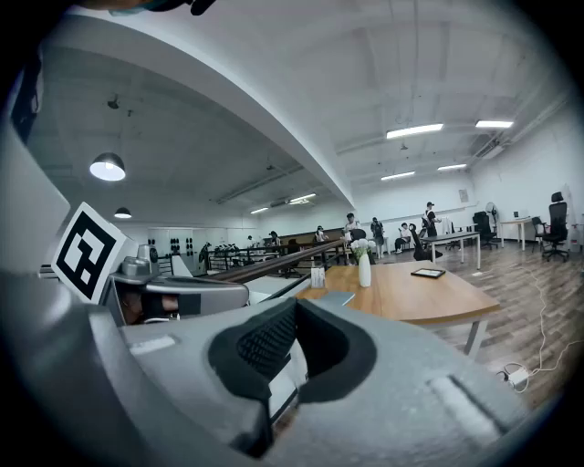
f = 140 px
| closer to viewer the surface at (x=225, y=319) vs the notebook located at (x=338, y=298) | The surface at (x=225, y=319) |
| spatial distance the surface at (x=409, y=216) to the surface at (x=400, y=212) | 0.4 metres |
| sensor-to-surface at (x=412, y=214) distance | 4.7 metres |
| the surface at (x=410, y=152) depth value | 3.6 metres |
| depth reading for the surface at (x=282, y=167) | 4.3 metres |
| the surface at (x=409, y=216) z-depth | 4.8 metres |
| the surface at (x=182, y=200) camera range | 5.1 metres |
| the surface at (x=400, y=212) camera distance | 5.0 metres |
